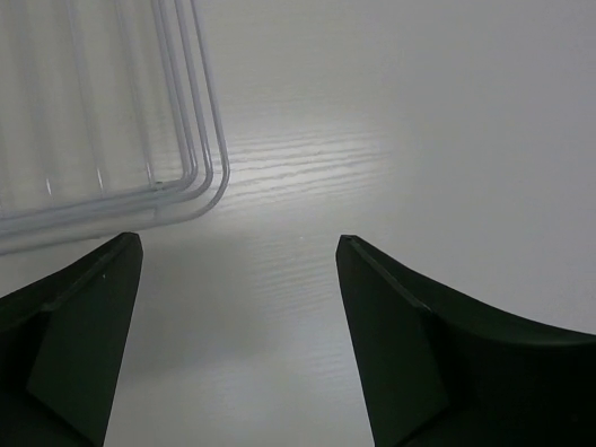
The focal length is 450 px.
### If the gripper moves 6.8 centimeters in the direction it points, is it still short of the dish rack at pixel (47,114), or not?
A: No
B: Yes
B

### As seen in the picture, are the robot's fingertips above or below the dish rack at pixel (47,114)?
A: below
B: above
A

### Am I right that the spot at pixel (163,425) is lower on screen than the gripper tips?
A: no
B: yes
B

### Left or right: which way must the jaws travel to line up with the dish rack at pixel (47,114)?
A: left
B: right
A

